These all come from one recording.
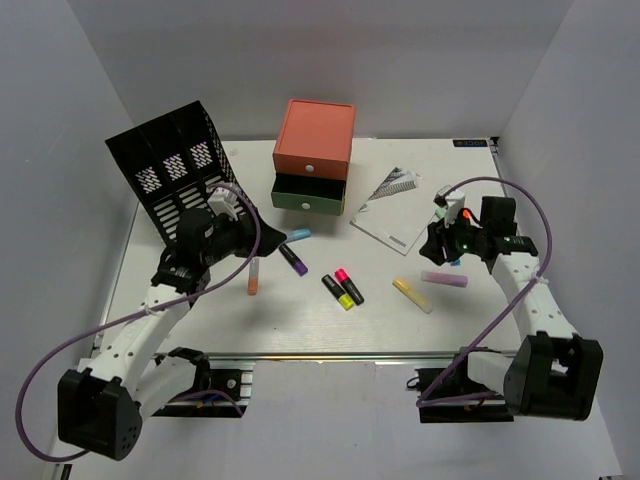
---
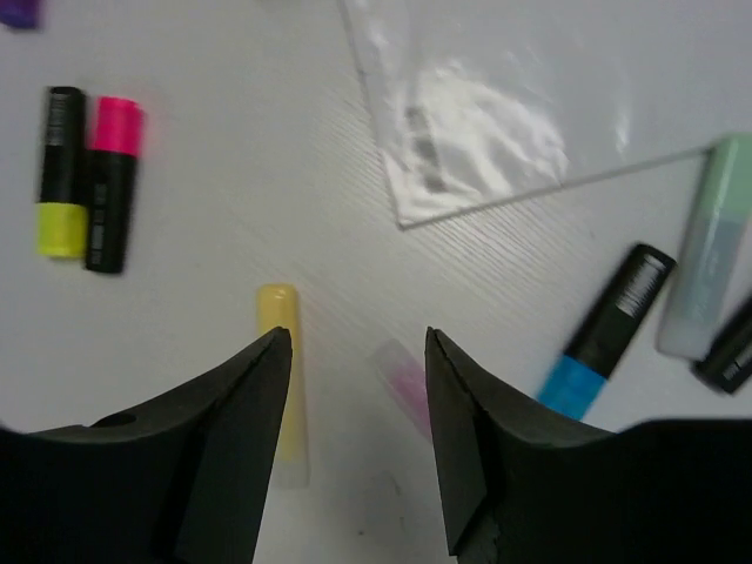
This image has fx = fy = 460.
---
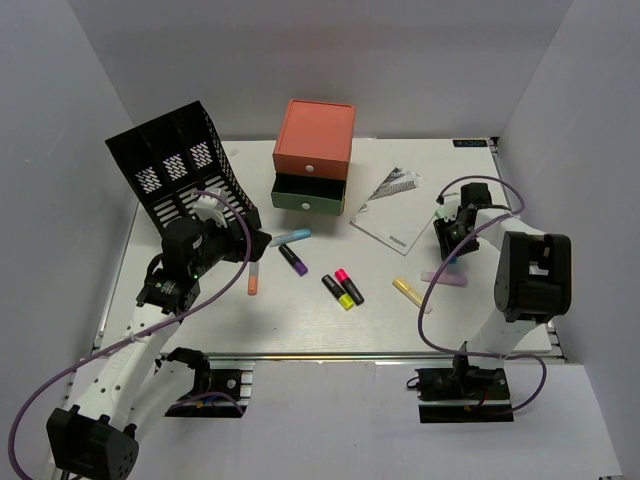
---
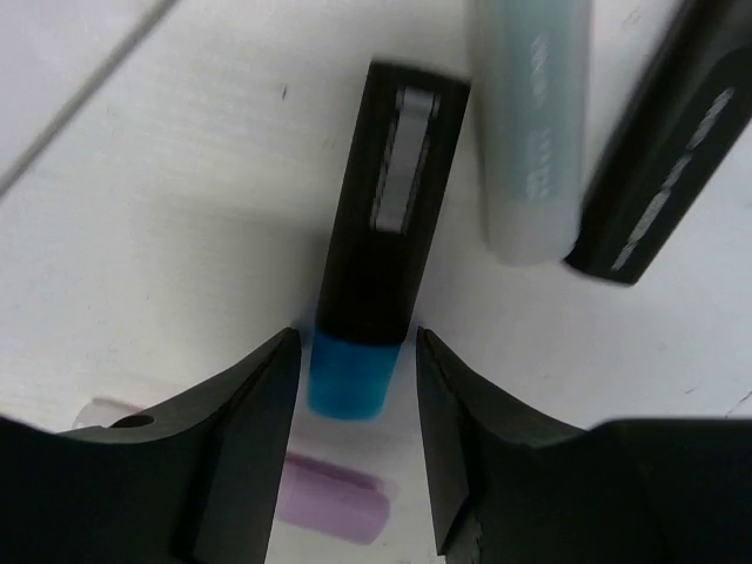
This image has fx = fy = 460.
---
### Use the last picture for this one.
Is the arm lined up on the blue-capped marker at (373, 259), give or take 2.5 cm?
No

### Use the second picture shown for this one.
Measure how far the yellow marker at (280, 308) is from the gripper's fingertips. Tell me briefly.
12.2 cm from the fingertips.

